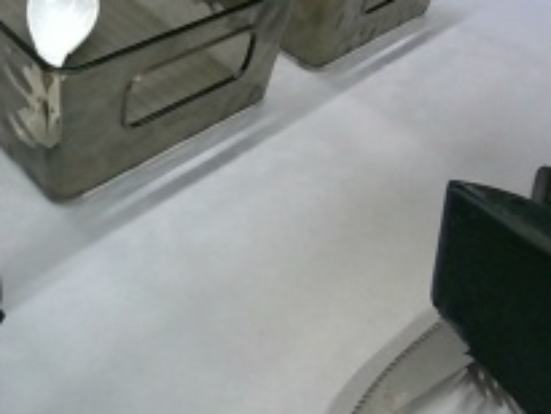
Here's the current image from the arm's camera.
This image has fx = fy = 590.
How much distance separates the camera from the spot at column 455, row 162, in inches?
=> 14 inches.
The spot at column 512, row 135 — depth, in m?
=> 0.39 meters.
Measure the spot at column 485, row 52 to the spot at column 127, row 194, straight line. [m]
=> 0.30 meters.
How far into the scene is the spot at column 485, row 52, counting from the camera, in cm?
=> 45 centimeters.
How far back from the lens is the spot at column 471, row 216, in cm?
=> 9 centimeters.
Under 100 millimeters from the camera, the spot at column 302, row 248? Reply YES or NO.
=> NO.
